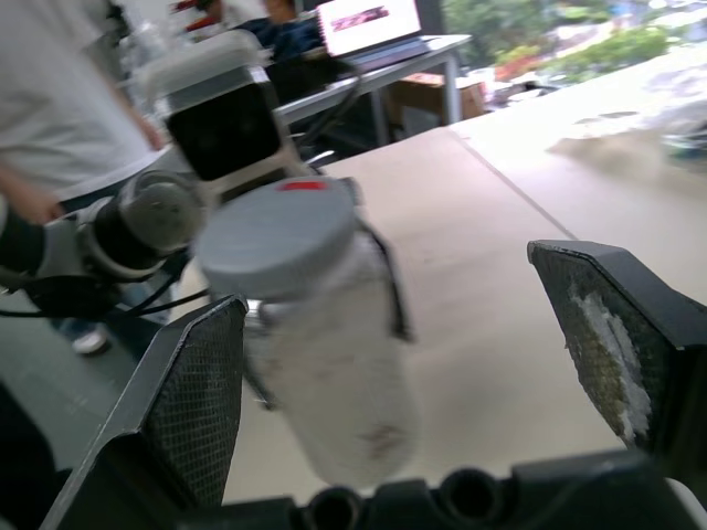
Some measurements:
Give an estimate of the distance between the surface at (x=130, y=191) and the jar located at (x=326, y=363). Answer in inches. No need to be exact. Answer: 8 inches
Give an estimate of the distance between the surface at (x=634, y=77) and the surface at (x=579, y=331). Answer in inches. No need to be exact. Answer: 29 inches
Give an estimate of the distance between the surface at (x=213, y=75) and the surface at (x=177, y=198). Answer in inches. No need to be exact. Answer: 5 inches
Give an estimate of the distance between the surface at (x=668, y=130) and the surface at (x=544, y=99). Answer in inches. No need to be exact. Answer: 9 inches
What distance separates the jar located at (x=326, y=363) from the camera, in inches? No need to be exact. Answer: 5 inches
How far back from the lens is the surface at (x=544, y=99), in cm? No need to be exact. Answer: 66 centimetres
